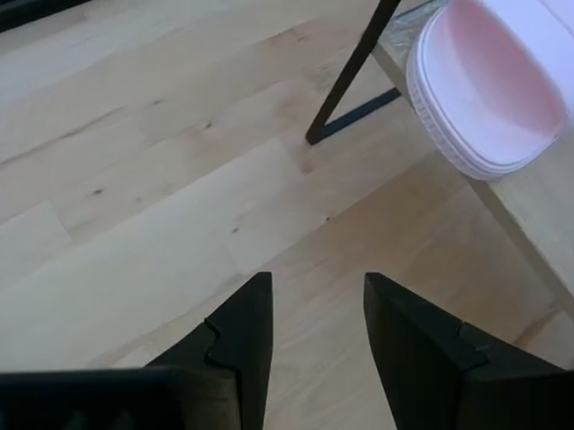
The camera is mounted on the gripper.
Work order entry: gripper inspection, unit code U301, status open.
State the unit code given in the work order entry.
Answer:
The unit code in the work order is U301.
Determine whether the point at (497,82) is positioned farther from the camera than the point at (62,300). Answer yes or no.
Answer:
No
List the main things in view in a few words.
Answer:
Black gripper, wooden floor, black metal frame, wooden surface, pink and white object
Distance between the point at (62,300) and the point at (76,291) please
Answer:
~11 millimetres
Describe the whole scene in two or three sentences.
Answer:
The view looks down at a light wooden floor with visible knots and plank seams. A black gripper reaches in from the bottom, and at the upper right a pale pink and white rounded object sits on a wooden surface. A thin black metal frame stands on the floor near it.
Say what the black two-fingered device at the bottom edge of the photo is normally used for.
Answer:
Gripping and picking up objects
What's the straight distance from the point at (34,331) over to the point at (497,82)?
Answer:
~348 millimetres
